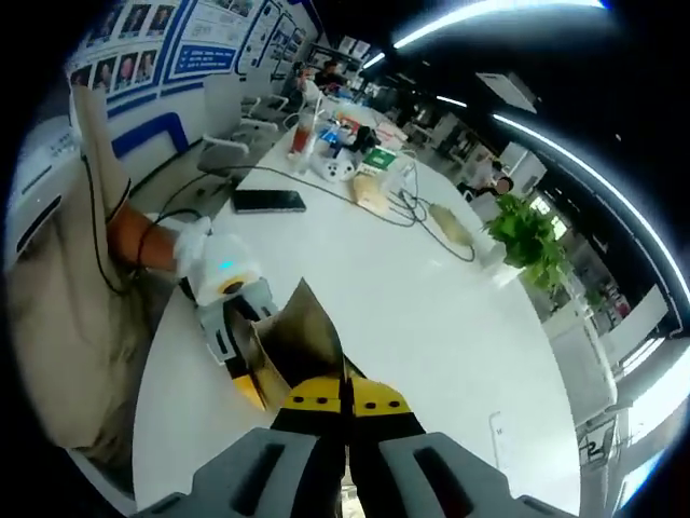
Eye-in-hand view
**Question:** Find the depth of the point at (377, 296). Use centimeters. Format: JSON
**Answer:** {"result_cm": 42.6}

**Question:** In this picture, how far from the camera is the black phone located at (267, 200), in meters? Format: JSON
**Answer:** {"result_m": 0.455}

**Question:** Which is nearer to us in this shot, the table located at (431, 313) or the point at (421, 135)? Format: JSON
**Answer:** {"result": "table located at (431, 313)"}

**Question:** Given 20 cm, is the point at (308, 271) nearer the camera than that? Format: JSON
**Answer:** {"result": false}

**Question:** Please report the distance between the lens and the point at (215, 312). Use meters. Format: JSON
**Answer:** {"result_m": 0.214}

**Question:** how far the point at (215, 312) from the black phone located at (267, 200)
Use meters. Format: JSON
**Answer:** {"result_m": 0.311}

